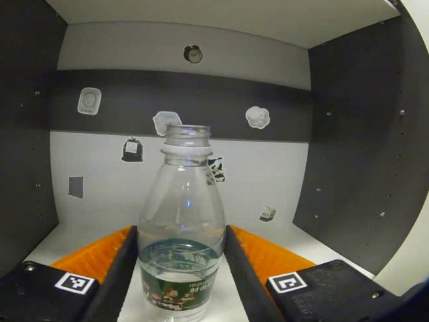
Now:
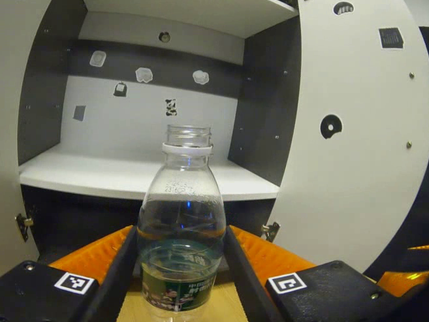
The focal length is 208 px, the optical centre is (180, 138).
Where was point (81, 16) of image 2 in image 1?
[54, 32]
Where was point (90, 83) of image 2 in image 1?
[85, 141]
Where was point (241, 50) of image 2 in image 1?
[307, 68]
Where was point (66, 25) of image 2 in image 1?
[22, 54]
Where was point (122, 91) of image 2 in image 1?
[135, 153]
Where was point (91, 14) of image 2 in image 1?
[73, 29]
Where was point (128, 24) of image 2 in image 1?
[132, 38]
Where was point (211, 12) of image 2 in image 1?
[265, 9]
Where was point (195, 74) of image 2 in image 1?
[249, 114]
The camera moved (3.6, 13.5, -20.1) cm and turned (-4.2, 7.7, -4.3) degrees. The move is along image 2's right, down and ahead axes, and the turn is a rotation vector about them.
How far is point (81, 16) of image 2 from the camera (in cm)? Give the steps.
In image 1: (54, 32)
Lens distortion: too large to triangulate
Estimated depth ≈ 42.0 cm
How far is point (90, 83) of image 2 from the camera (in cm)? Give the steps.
In image 1: (85, 141)
Lens distortion: too large to triangulate
Estimated depth ≈ 49.6 cm
